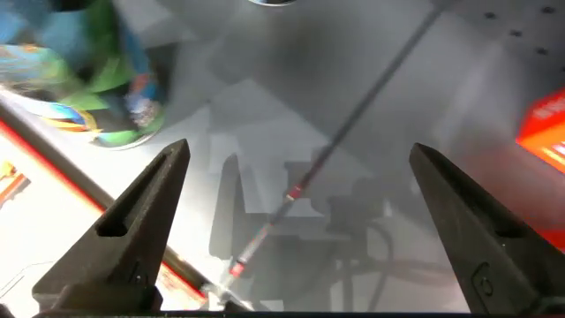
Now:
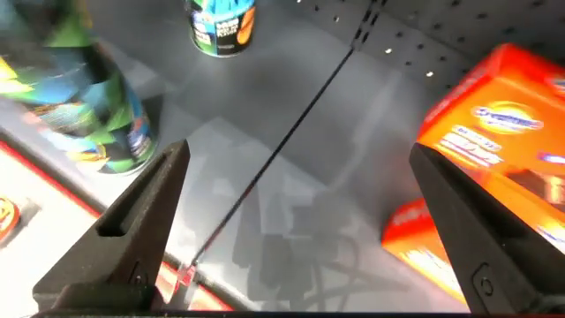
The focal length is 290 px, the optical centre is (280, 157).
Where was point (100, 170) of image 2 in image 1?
[92, 142]
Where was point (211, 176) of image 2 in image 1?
[239, 165]
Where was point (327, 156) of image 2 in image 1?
[395, 154]
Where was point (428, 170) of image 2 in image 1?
on the gripper
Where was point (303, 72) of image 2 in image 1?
[371, 33]
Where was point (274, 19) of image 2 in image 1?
out of view
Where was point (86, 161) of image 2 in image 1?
[68, 130]
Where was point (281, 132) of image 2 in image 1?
[336, 113]
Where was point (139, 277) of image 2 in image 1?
on the gripper
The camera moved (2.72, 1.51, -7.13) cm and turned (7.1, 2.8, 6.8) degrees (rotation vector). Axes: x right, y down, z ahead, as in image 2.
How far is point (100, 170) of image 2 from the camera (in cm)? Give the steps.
In image 1: (92, 142)
Lens distortion: small
With the camera's turn undone = (92, 142) rotated by (-7.1, -2.8, -6.8) degrees = (72, 202)
Parallax in y = 202 - 170 = 32 px
Pixels from centre = 202 - 157 = 45 px
Depth = (focal length × move down - pixels from centre × move ahead) / parallax = (290 × 1.51 - 45 × (-7.13)) / 32 = (437.9 - (-320.85)) / 32 = 758.75 / 32 = 23.7 cm
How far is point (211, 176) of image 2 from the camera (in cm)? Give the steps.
In image 1: (239, 165)
Lens distortion: small
With the camera's turn undone = (239, 165) rotated by (-7.1, -2.8, -6.8) degrees = (227, 207)
Parallax in y = 207 - 176 = 31 px
Pixels from centre = 207 - 157 = 50 px
Depth = (focal length × move down - pixels from centre × move ahead) / parallax = (290 × 1.51 - 50 × (-7.13)) / 31 = (437.9 - (-356.5)) / 31 = 794.4 / 31 = 25.6 cm
